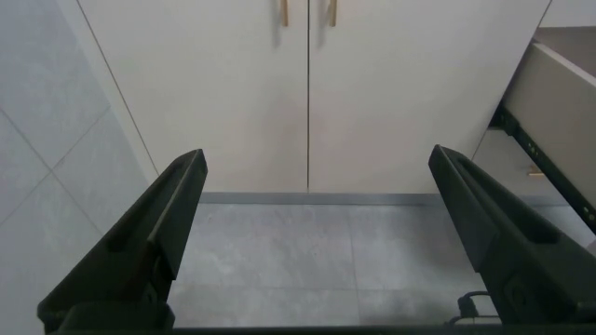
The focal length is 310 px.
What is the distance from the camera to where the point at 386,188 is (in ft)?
2.855

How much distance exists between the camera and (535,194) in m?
0.872

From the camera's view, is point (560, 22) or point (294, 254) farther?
point (294, 254)

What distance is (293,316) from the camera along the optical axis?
0.749 m

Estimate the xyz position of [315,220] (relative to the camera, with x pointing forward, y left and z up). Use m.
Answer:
(0.965, -0.060, -0.159)

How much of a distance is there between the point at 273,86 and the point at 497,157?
0.605 meters

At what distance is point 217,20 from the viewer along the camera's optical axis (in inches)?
21.74

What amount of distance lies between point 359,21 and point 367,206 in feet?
1.978

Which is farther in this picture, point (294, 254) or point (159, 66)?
point (294, 254)

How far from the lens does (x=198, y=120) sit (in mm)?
706

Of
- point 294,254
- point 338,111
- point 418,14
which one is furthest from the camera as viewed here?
point 294,254

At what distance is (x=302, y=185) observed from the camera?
86.4 centimetres

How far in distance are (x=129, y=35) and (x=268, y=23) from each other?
26.6 cm

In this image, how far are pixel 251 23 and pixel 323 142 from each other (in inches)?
12.56

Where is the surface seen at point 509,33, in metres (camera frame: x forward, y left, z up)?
(0.559, -0.399, 0.254)

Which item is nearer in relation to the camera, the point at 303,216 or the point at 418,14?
the point at 418,14

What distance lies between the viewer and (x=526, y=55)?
0.588 metres

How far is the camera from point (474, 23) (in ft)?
1.797

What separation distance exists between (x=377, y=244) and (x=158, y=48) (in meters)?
0.746

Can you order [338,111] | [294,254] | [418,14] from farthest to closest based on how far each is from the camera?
1. [294,254]
2. [338,111]
3. [418,14]

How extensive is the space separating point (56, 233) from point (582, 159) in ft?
2.912

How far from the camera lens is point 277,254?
0.879 m

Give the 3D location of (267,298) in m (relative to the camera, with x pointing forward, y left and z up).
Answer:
(0.784, 0.074, -0.333)
